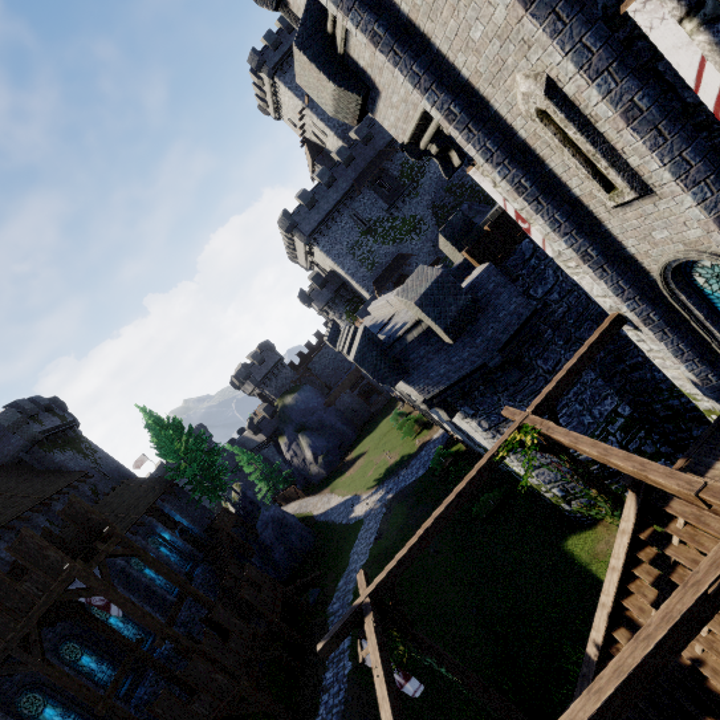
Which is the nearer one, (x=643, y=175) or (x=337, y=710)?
(x=643, y=175)

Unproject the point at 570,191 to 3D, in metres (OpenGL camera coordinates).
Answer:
(4.06, 3.22, -8.44)

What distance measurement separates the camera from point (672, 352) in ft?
30.6

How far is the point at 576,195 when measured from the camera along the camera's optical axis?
842 cm

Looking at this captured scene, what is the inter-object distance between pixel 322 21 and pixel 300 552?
3763cm

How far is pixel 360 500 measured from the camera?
38.2 m

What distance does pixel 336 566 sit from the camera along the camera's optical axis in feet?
101

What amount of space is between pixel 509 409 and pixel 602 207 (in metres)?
5.42

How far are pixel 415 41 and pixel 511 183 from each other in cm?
315

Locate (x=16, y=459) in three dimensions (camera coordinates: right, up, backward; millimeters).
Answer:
(-29094, -8475, -34995)

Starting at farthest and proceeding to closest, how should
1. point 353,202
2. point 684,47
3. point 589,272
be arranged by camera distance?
point 353,202 > point 589,272 > point 684,47

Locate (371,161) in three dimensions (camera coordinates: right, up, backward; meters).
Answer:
(1.21, 21.12, -46.50)

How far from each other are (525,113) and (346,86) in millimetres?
4139

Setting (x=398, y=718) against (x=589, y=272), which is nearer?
(x=398, y=718)

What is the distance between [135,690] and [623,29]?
29563 mm

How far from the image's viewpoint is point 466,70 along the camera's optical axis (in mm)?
7905

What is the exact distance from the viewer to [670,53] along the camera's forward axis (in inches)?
202

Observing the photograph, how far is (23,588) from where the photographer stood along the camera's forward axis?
49.6ft

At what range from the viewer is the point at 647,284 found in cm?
900

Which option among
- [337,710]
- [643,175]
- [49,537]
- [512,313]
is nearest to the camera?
[643,175]

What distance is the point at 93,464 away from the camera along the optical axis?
38.3m

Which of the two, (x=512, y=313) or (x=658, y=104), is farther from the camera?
(x=512, y=313)

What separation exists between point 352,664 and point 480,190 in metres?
45.7
